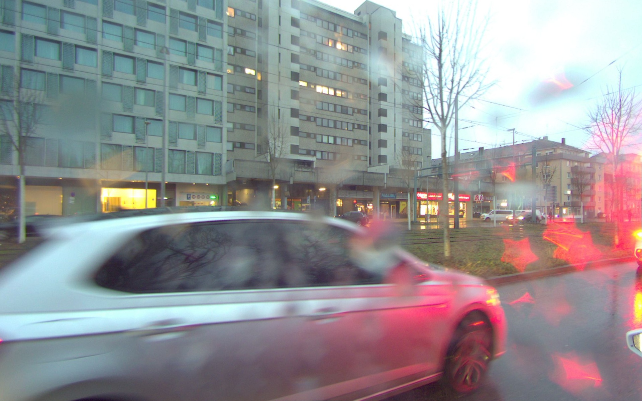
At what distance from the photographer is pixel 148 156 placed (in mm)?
33143

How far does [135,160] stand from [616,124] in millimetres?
35925

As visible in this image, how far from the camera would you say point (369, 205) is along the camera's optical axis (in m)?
57.6

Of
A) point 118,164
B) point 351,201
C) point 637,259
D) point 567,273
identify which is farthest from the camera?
point 351,201

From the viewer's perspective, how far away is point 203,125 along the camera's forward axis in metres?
35.8

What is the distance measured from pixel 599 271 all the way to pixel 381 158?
177ft

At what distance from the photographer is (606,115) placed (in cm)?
1318

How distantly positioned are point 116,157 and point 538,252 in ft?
114

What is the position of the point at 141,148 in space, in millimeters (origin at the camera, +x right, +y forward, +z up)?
(-18258, 32990, 5225)

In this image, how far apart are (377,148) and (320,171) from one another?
882 inches

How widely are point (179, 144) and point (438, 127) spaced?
3201 cm

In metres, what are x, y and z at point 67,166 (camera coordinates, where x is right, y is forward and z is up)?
(-22.92, 29.44, 3.15)

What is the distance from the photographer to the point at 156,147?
3341 cm

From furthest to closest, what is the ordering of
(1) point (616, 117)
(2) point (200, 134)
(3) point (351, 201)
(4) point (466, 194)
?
1. (4) point (466, 194)
2. (3) point (351, 201)
3. (2) point (200, 134)
4. (1) point (616, 117)

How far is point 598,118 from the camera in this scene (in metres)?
13.5

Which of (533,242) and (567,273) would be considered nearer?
(567,273)

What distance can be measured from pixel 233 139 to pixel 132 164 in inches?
731

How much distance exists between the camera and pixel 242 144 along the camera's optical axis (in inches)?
1963

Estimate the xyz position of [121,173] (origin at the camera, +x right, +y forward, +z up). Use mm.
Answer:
(-19437, 31639, 2686)

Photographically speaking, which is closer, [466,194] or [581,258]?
[581,258]

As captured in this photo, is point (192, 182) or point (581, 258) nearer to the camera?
point (581, 258)

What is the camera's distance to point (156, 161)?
3321 centimetres

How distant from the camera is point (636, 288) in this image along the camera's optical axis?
8224 mm
